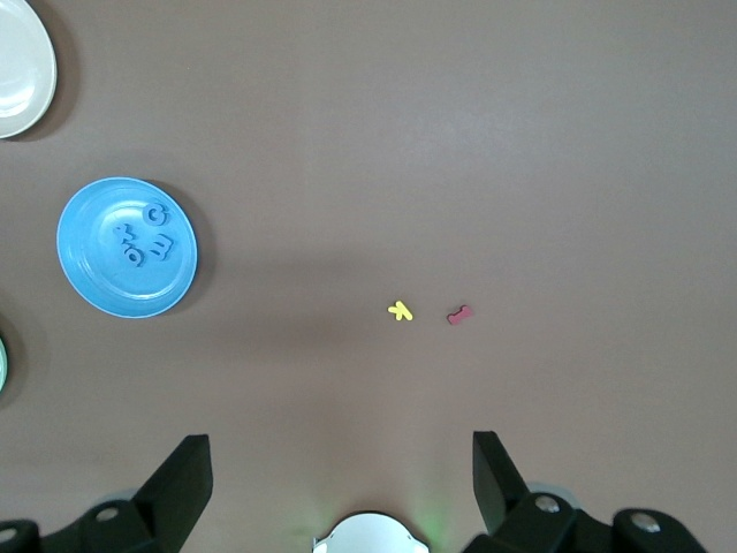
Input: Tell me if the spot at (463, 125) is farther away than the spot at (74, 377). True or false?
Output: False
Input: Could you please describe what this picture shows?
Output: A greyish-brown surface holds a blue plate with small blue letter-shaped pieces on it, a yellow piece and a pink piece lying nearby, parts of two pale dishes at the left edge, and black gripper parts along the bottom.
Input: Using depth, how far is the spot at (546, 66) from the blue plate at (105, 288)?
Output: About 26.8 inches
Input: Along the camera's depth axis, how much farther is the spot at (149, 365) than the spot at (546, 66)?
Output: About 4.1 inches
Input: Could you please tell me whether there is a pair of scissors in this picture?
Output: No, there are no scissors in the picture.
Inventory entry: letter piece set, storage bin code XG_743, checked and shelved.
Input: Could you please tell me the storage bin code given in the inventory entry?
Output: XG_743
Input: what is distance of the blue plate at (105, 288) to the camera
Output: About 25.2 inches
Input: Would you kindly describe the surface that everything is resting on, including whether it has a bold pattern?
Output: The surface is a plain greyish-brown with no bold pattern, only soft shadows and a faint sheen.
